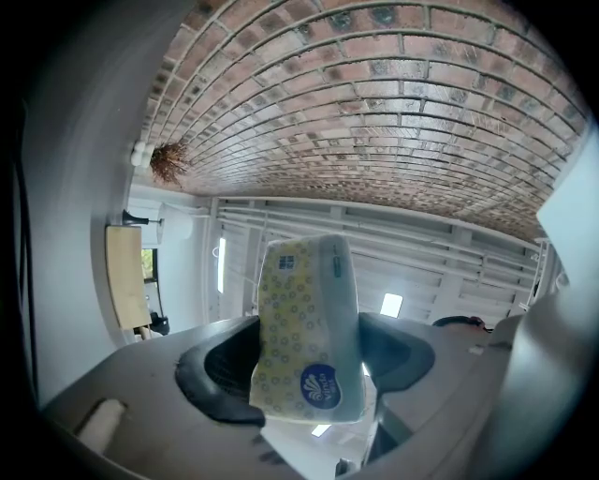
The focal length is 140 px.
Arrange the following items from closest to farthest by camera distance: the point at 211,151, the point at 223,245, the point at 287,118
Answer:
the point at 287,118, the point at 211,151, the point at 223,245

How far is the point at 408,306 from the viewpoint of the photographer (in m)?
1.442

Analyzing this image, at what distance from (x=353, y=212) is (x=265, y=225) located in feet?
4.451

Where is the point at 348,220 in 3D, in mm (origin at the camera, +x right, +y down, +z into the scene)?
(550, -229, 1543)

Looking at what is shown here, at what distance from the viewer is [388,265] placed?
1.610 meters

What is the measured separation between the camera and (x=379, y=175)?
0.677 meters

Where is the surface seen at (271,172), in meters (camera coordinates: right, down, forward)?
(-0.215, -0.519, 1.004)

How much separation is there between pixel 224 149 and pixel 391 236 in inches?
64.62

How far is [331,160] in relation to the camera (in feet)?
2.164

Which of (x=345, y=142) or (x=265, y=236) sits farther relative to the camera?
(x=265, y=236)

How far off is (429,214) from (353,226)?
0.767 metres

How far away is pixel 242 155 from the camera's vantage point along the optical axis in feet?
2.445

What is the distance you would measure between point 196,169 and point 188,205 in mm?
2691

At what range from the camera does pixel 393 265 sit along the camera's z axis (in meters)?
1.580

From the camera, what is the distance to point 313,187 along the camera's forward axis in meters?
1.211

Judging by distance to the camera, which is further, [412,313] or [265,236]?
[265,236]

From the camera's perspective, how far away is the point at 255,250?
2711 mm
